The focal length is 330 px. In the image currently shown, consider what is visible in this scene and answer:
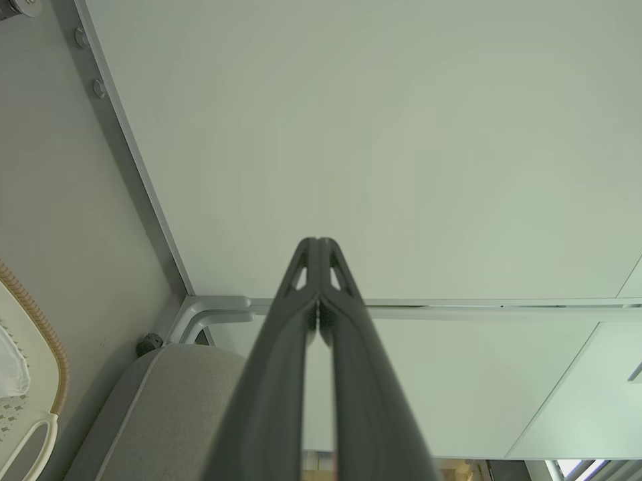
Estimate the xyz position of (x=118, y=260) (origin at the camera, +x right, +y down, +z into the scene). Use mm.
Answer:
(-455, 44, 714)

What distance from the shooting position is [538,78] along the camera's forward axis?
539 mm

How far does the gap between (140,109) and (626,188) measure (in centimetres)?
98.0

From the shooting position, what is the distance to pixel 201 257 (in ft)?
2.745

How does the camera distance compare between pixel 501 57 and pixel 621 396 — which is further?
pixel 621 396

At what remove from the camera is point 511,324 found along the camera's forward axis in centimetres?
92.3

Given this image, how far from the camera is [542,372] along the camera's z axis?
3.407 feet

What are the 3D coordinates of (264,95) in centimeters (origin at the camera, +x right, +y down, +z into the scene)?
(-10.2, -26.5, 58.2)

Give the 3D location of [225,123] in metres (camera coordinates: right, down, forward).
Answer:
(-0.183, -0.227, 0.616)

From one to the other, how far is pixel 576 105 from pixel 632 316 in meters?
0.657

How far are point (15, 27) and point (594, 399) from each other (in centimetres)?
176.9

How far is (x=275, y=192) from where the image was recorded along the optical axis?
70.8 cm

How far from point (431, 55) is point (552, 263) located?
0.582 meters

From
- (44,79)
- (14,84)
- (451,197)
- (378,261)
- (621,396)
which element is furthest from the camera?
(621,396)

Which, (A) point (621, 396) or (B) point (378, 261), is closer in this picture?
(B) point (378, 261)

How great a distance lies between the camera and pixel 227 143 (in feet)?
2.101

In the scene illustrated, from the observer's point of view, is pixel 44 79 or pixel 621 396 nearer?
pixel 44 79

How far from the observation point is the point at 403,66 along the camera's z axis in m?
0.543

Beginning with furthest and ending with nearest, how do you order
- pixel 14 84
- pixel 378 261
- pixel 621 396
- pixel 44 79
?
pixel 621 396, pixel 378 261, pixel 44 79, pixel 14 84

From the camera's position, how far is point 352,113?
59.7cm

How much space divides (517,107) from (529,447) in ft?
4.638

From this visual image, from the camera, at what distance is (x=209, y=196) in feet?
2.364

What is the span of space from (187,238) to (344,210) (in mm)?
395
